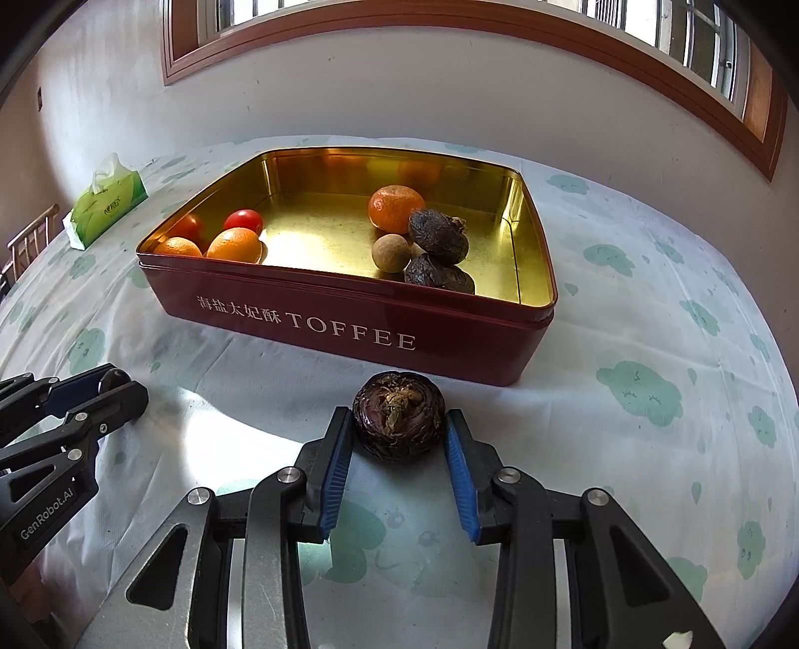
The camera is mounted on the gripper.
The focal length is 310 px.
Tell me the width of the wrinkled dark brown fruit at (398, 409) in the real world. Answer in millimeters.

34

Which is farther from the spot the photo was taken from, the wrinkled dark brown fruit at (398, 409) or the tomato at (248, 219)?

tomato

